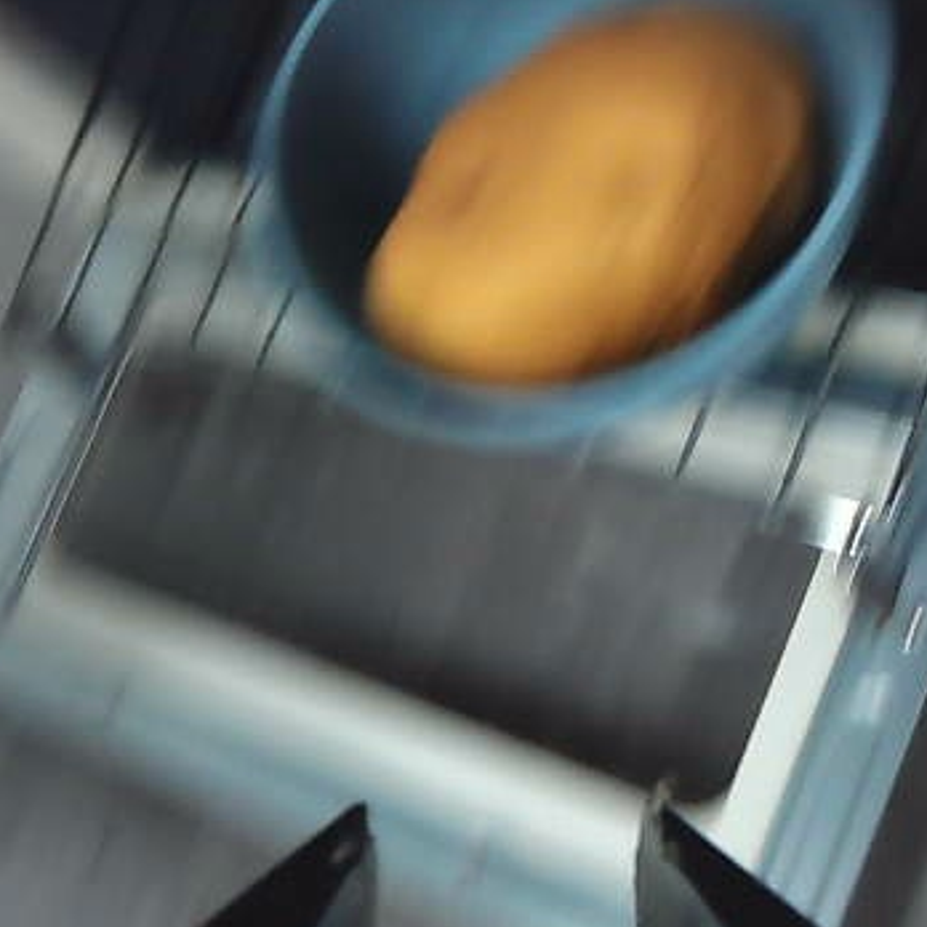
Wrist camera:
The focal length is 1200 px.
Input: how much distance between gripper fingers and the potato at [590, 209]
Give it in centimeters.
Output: approx 12.2 centimeters
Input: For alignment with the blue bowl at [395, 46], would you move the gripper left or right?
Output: The blue bowl at [395, 46]? left.
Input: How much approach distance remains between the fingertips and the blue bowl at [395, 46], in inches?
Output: Approx. 7.0 inches.
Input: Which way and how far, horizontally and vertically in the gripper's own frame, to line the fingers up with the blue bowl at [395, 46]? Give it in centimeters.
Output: Move 2.4 centimeters left and 9.1 centimeters up.
